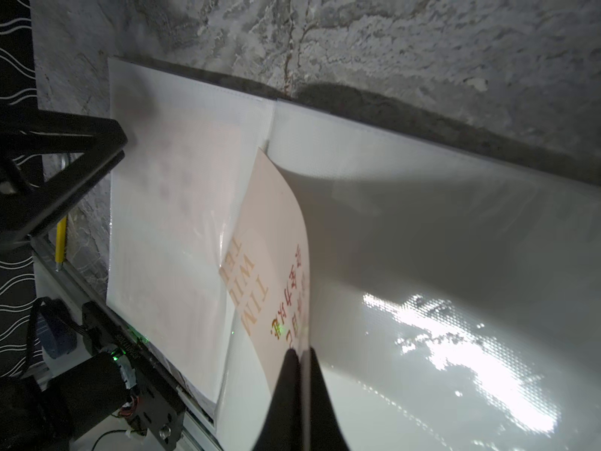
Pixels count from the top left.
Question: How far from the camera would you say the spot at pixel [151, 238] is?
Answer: 22.3 cm or so.

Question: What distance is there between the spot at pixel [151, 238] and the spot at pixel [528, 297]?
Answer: Close to 25.2 cm.

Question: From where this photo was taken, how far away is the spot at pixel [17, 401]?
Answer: Approximately 22.7 cm.

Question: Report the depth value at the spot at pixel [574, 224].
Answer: Maybe 8.5 cm.

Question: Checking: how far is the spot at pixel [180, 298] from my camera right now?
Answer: Roughly 21.4 cm.

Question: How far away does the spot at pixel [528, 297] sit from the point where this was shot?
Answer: That's 9.6 cm.

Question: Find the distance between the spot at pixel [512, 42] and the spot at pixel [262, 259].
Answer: That's roughly 14.2 cm.

